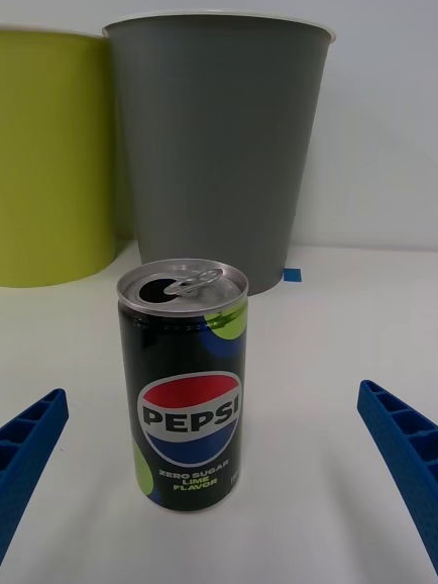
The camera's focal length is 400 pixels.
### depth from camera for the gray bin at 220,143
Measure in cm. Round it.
31

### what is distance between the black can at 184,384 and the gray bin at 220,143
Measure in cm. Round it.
22

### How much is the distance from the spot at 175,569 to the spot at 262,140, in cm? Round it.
29

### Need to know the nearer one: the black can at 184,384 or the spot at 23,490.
spot at 23,490

